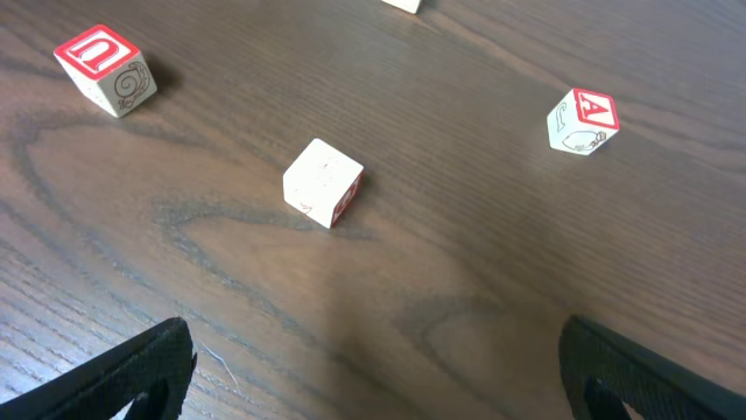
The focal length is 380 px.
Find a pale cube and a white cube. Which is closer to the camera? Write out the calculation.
Pale cube: pixel (584, 120), depth: about 23.9 cm
White cube: pixel (101, 62), depth: about 19.4 cm
Depths: 19.4 < 23.9
Closer: white cube
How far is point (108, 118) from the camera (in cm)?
21.4
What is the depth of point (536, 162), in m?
0.25
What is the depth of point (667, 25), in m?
0.35
